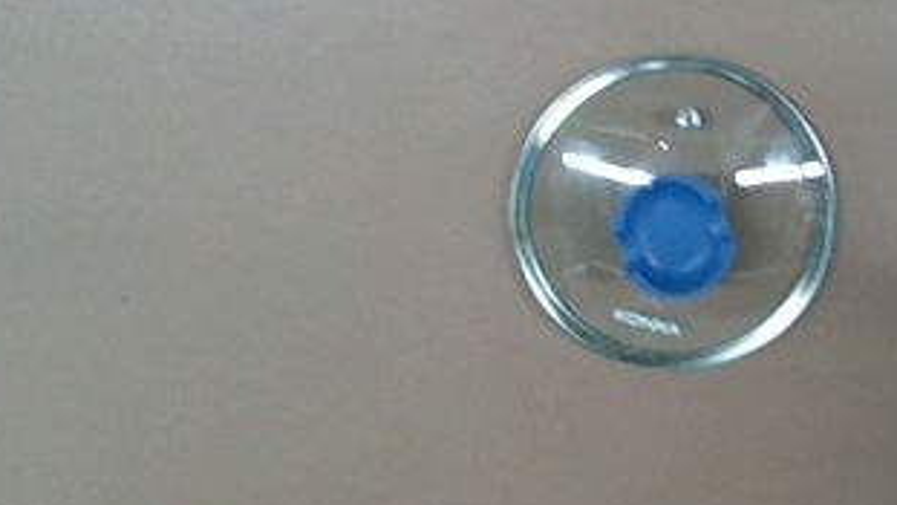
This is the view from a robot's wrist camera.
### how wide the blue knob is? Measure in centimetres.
Approximately 5.4 cm.

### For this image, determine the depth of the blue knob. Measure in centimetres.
Approximately 55.0 cm.

